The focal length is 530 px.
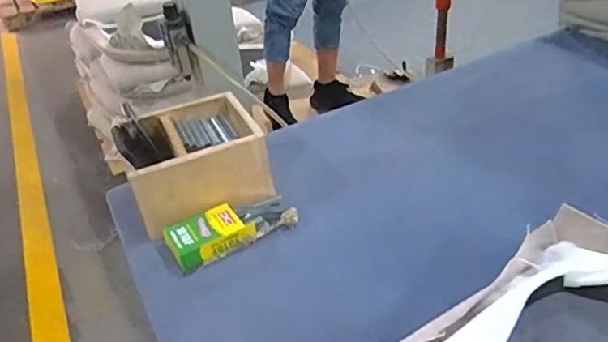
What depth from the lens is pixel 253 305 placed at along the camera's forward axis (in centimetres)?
69.8

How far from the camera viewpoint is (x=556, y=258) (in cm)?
65.0

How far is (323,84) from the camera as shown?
6.999 ft

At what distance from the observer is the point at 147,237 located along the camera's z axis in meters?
0.85

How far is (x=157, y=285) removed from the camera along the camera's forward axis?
76.1 centimetres

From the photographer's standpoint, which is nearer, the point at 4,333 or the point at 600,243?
the point at 600,243

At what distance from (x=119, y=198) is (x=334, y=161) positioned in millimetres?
390

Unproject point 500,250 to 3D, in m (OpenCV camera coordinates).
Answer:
(0.291, 0.118, 0.783)

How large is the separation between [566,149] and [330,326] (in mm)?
538

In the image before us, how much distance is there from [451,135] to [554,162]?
190mm

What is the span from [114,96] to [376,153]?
1.67 m

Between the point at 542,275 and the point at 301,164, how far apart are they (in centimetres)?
46.3

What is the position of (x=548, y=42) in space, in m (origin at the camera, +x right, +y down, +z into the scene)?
(0.583, -0.307, 1.263)

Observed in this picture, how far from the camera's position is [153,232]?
2.731ft

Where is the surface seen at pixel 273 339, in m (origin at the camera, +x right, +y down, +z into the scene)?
(-0.038, 0.210, 0.661)

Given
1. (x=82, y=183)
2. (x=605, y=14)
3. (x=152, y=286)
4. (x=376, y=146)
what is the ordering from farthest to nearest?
(x=82, y=183) → (x=605, y=14) → (x=376, y=146) → (x=152, y=286)

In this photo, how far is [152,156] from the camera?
34.58 inches

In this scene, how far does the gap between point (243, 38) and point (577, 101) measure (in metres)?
2.07

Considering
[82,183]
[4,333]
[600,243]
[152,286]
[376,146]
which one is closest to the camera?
[600,243]

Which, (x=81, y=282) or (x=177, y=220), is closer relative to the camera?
(x=177, y=220)

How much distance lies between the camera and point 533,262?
643 millimetres

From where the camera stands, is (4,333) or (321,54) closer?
(4,333)

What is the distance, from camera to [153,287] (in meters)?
0.76
